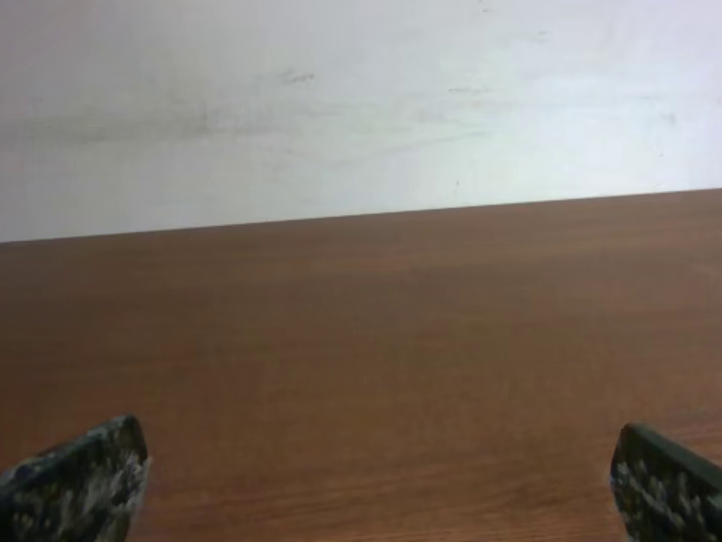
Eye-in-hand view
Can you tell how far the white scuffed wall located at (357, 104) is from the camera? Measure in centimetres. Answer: It's roughly 56.6cm from the lens.
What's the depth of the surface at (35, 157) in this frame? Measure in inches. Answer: Looks like 23.1in.
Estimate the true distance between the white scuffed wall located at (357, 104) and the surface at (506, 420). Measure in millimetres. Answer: Straight line: 397mm.
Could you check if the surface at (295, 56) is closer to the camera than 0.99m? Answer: yes
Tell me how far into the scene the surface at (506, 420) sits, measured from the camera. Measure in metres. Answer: About 0.315m.
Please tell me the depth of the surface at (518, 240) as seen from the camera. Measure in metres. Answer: I'd estimate 0.537m.
